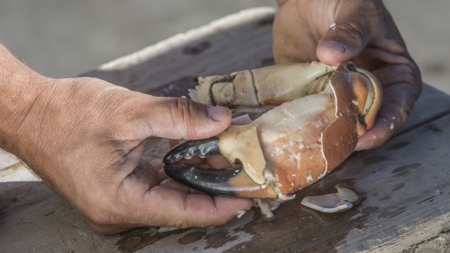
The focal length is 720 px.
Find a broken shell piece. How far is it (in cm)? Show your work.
Position in the image: (333, 200)
Endpoints: (301, 204), (359, 196)
Apparent size = √((359 - 301)² + (204 - 196)²) = 59 px
Actual size ≈ 3.7 cm
Depth = focal length · actual size / apparent size = 720 · 3.7 / 59 = 45.2 cm
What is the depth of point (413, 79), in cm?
54.8
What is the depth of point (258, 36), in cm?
67.7
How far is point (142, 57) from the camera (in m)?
0.66
